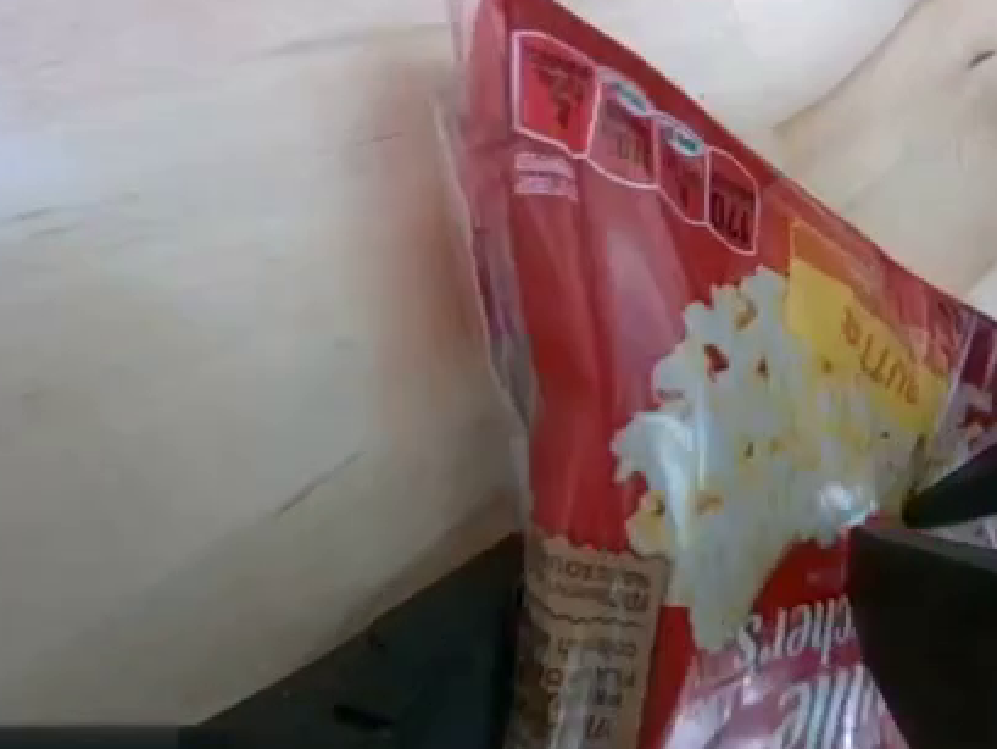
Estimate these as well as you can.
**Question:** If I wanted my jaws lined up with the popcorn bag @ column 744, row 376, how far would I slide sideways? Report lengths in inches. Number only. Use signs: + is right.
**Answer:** 0.4

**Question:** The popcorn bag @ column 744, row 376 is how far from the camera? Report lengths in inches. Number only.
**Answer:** 4.6

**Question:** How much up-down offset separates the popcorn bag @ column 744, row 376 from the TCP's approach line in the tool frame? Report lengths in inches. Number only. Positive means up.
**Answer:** 0.9

